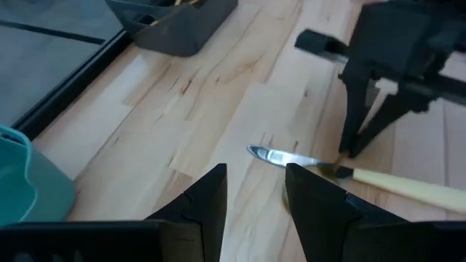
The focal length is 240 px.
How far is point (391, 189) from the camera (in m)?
0.21
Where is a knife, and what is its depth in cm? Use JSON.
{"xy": [445, 197], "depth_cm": 20.5}
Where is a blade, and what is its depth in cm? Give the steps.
Position in the image: (279, 157)
Edge pixels: (248, 151), (313, 165)
Span in pixels = sqrt((313 - 248)^2 + (165 - 151)^2) = 66 px
Real span ≈ 6.8 cm
Depth = focal length * real span / span in pixels = 240 * 6.8 / 66 = 24.7 cm
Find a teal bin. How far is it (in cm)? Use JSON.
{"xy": [36, 188], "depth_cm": 19.0}
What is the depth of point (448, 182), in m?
0.21
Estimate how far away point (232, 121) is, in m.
0.28
